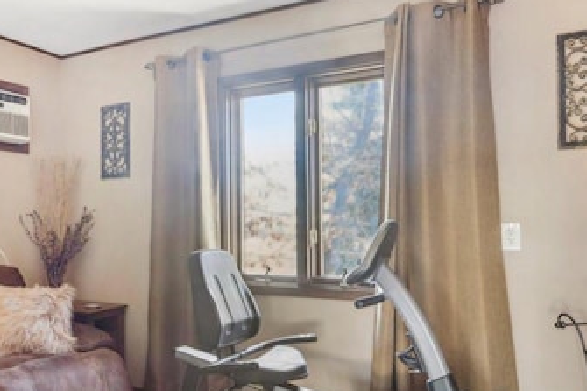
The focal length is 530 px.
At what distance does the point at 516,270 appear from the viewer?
8.41 feet

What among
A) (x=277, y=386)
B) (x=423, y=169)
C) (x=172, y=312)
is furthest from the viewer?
(x=172, y=312)

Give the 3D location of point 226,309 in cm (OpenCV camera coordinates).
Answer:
(-33, 55, 247)

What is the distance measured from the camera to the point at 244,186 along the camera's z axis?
3.29 m

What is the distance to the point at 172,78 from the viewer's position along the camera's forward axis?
10.8ft

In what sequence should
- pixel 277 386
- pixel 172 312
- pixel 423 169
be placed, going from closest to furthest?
1. pixel 277 386
2. pixel 423 169
3. pixel 172 312

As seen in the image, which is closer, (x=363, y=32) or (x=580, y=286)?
(x=580, y=286)

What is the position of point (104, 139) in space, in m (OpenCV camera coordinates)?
(-1.35, -0.39, 3.63)

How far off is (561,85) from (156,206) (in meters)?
2.24

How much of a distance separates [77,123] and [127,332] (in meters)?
1.56

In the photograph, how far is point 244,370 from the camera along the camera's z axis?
2.19 m

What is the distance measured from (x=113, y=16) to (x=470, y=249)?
7.97 ft

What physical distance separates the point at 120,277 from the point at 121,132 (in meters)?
1.01

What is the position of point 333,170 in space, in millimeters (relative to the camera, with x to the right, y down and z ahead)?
(216, -133, 3059)

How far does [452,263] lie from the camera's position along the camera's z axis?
2535 mm

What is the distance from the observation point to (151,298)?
3.18 metres

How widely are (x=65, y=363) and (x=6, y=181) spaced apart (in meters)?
1.51

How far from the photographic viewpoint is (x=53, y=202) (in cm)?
356

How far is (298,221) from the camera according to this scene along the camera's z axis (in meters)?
3.09

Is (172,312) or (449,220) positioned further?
(172,312)

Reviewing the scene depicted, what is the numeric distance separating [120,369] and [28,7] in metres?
2.14

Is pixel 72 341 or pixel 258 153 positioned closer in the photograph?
pixel 72 341

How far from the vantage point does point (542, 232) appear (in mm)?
2544
